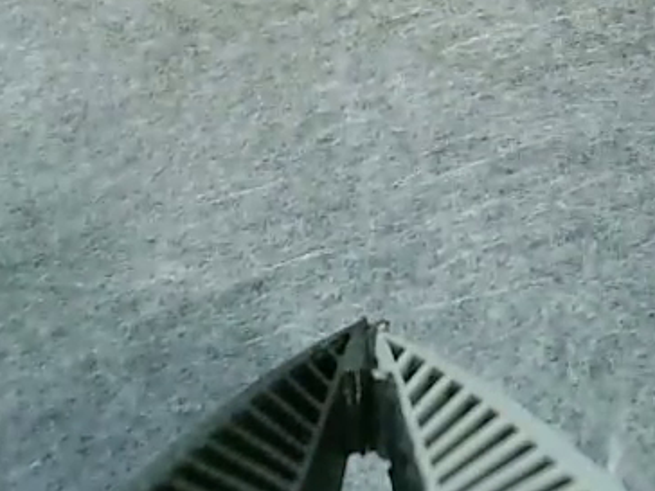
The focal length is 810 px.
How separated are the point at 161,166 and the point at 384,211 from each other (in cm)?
6.5

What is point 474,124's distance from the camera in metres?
0.210

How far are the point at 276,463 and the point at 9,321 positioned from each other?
0.135 metres

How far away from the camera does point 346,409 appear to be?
0.118 meters

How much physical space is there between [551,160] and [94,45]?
14.3 cm

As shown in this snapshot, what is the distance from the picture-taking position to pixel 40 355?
0.208 meters

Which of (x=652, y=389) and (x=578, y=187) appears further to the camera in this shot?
(x=578, y=187)

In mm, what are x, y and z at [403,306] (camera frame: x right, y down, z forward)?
(18, 14, 191)

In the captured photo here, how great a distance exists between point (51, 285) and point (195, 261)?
0.123 ft

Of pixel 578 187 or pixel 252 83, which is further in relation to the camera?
pixel 252 83

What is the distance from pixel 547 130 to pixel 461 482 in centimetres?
13.1

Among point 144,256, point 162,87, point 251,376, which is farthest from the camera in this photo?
point 162,87

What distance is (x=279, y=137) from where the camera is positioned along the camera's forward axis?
223mm

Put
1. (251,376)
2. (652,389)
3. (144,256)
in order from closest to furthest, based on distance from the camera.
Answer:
(652,389) → (251,376) → (144,256)

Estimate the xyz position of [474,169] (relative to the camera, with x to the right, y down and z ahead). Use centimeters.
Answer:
(3.7, -1.9, 20.4)

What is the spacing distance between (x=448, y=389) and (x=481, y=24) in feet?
0.470

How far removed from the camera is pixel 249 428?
0.107m

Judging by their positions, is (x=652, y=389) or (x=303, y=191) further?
(x=303, y=191)

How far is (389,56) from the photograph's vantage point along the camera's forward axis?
0.228 m

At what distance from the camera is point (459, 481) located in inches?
3.71

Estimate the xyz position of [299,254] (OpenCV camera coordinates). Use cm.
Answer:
(-0.7, 0.2, 20.4)

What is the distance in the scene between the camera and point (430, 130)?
21.3 cm

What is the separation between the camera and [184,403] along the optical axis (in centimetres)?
19.3
